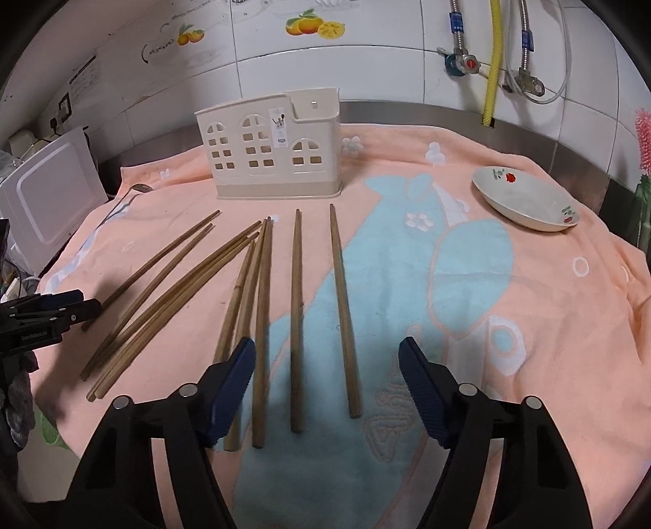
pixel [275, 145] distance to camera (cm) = 27.2
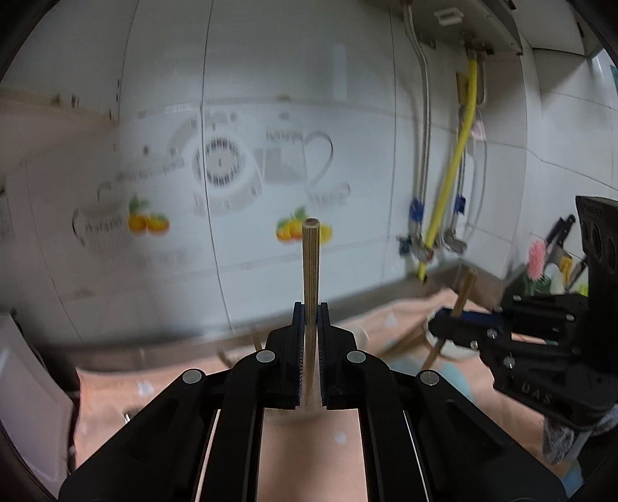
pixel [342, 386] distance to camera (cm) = 6.8
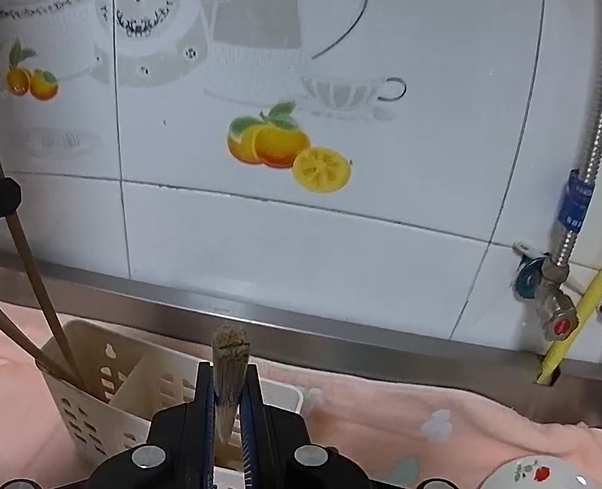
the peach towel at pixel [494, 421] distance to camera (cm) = 37.6
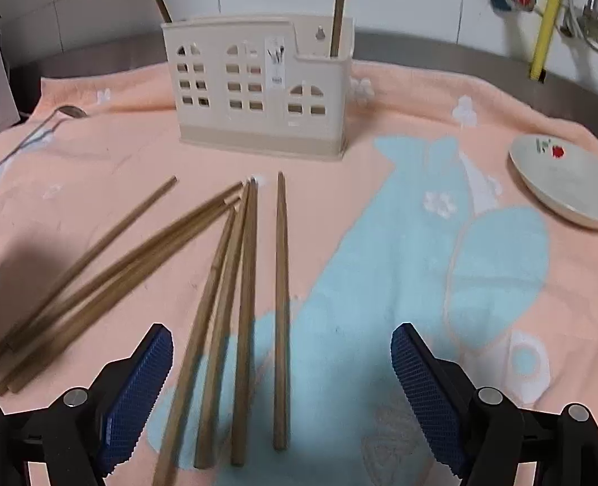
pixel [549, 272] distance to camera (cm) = 23.0
